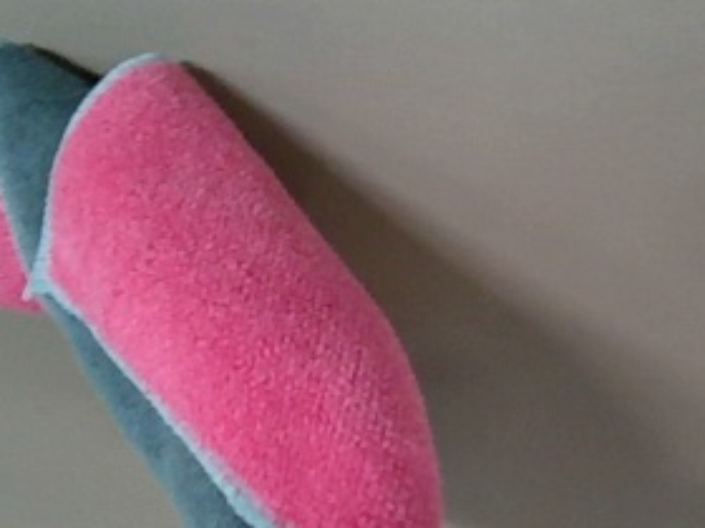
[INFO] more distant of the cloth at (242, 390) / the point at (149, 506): The point at (149, 506).
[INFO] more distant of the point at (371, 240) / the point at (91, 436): The point at (91, 436).
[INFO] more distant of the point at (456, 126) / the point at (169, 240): The point at (456, 126).
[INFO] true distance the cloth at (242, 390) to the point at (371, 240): 11.1cm.
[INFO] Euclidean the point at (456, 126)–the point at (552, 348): 6.7cm.
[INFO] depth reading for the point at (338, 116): 28.3cm.
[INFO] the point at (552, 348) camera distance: 27.6cm.
